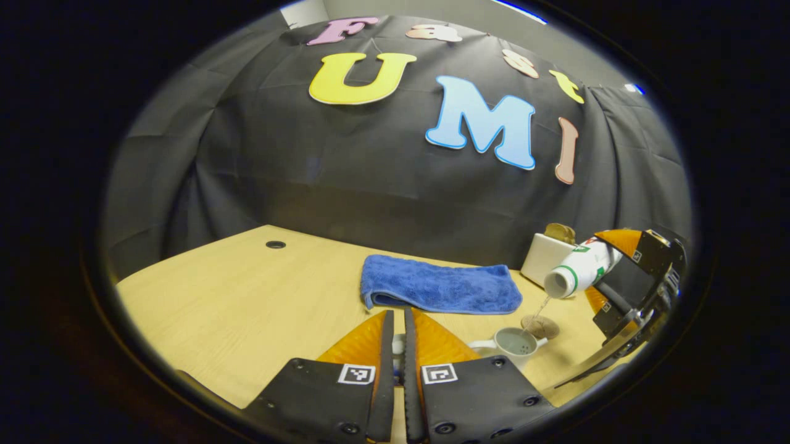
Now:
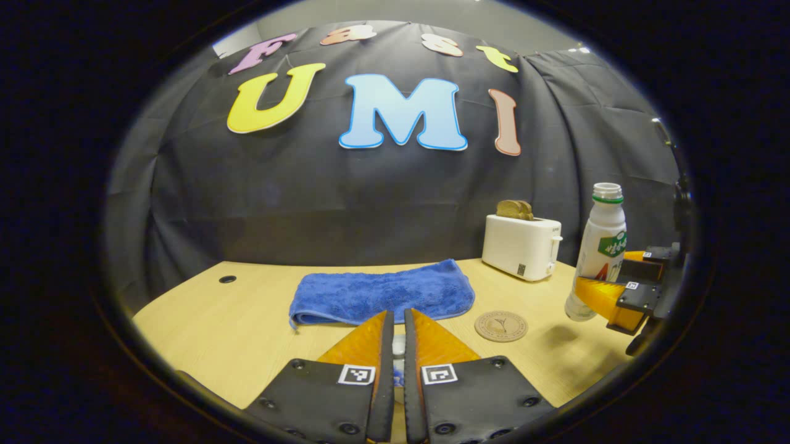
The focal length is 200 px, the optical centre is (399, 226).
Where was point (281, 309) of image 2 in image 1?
[345, 286]
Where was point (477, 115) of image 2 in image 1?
[546, 139]
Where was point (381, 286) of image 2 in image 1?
[446, 277]
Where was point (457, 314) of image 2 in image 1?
[508, 312]
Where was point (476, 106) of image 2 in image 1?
[546, 131]
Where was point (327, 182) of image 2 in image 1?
[405, 171]
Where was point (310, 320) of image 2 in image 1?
[383, 301]
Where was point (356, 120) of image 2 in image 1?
[444, 119]
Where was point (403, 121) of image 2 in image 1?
[485, 131]
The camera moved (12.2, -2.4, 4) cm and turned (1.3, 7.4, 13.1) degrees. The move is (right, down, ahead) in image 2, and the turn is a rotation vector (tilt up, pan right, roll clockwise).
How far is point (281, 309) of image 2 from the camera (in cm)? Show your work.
Same point in image 1: (345, 286)
Lens distortion: too large to triangulate
Depth ≈ 33.3 cm
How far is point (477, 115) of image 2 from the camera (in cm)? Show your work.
Same point in image 1: (546, 139)
Lens distortion: too large to triangulate
Depth ≈ 61.4 cm
